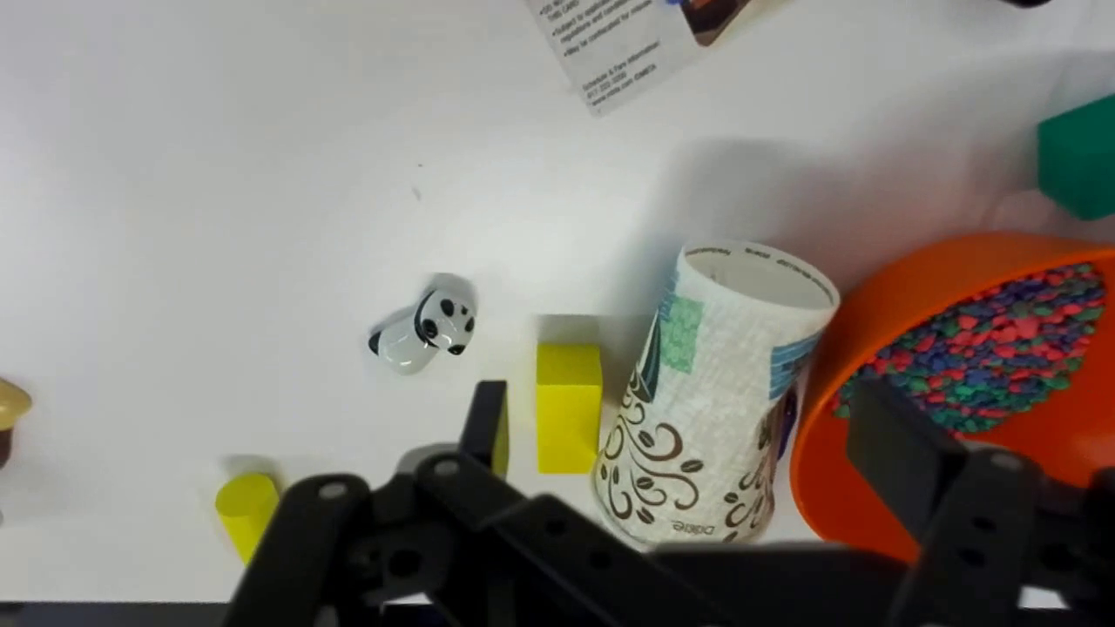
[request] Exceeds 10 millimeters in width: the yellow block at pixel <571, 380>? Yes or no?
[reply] Yes
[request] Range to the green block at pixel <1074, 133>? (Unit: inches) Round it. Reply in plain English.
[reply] The distance between the lens and the green block at pixel <1074, 133> is 9 inches.
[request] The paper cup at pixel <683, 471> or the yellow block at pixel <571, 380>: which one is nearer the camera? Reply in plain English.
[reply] Between the yellow block at pixel <571, 380> and the paper cup at pixel <683, 471>, the nearer to the camera turns out to be the paper cup.
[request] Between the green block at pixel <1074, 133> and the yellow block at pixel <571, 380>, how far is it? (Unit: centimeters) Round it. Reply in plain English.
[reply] The 3D distance between the yellow block at pixel <571, 380> and the green block at pixel <1074, 133> comes to 21 centimeters.
